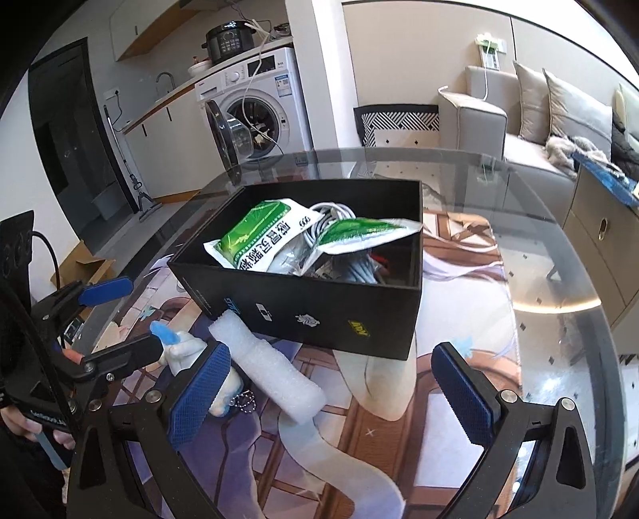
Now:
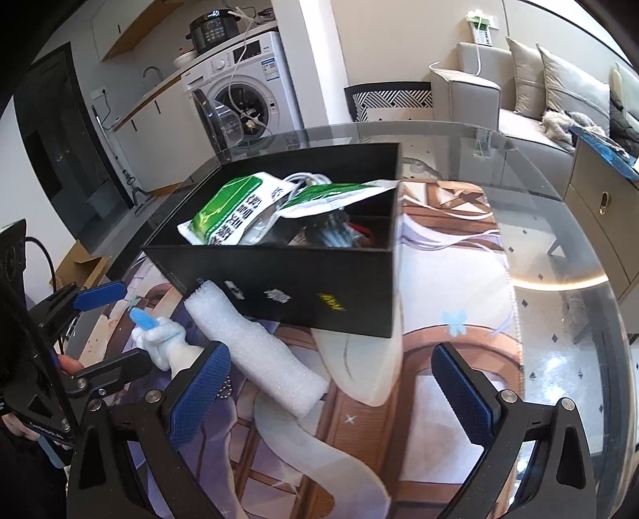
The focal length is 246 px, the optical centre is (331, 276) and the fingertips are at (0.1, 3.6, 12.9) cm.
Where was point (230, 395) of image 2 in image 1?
[254, 410]
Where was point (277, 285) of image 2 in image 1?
[307, 310]
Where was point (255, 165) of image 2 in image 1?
[281, 190]
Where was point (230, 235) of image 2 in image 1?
[260, 259]
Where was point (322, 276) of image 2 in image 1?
[352, 306]
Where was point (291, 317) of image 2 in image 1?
[315, 339]
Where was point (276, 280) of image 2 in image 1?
[306, 306]
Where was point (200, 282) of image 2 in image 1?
[228, 302]
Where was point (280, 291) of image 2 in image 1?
[310, 316]
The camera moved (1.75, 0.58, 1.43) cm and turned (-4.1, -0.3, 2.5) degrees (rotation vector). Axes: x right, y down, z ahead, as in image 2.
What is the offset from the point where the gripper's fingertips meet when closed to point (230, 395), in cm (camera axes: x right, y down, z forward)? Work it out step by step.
Same point in image 1: (254, 410)
Lens distortion: too large to triangulate
Depth ≈ 13.7 cm
Right of the camera ≈ -6.6 cm
Down from the camera ≈ 7.8 cm
Offset = (right, down, depth) - fingertips = (-6.6, 7.8, 13.7) - (0.1, 3.6, 12.9) = (-6.7, 4.2, 0.8) cm
Between the fingers? no
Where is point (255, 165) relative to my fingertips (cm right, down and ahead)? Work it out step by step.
Same point in image 1: (281, 190)
Lens distortion: too large to triangulate
Depth ≈ 20.0 cm
Right of the camera ≈ -6.9 cm
Down from the camera ≈ -10.2 cm
Offset = (right, down, depth) - fingertips = (-6.9, -10.2, 20.0) - (0.1, 3.6, 12.9) = (-7.0, -13.8, 7.1) cm
Between the fingers? no
